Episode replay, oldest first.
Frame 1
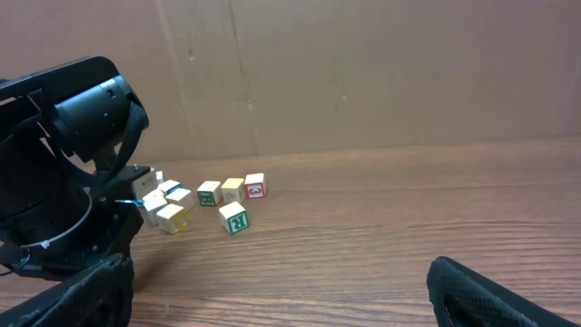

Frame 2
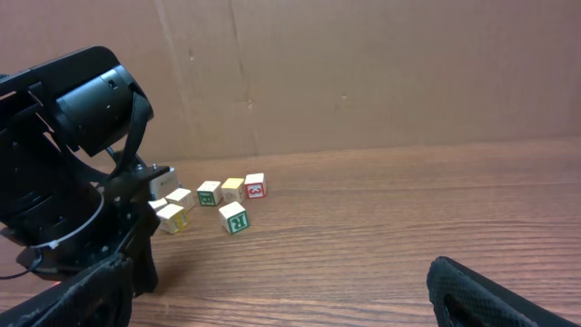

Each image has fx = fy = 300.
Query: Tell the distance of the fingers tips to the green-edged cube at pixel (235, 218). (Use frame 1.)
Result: 12.7 inches from the fingertips.
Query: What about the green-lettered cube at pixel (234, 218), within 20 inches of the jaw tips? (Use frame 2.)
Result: yes
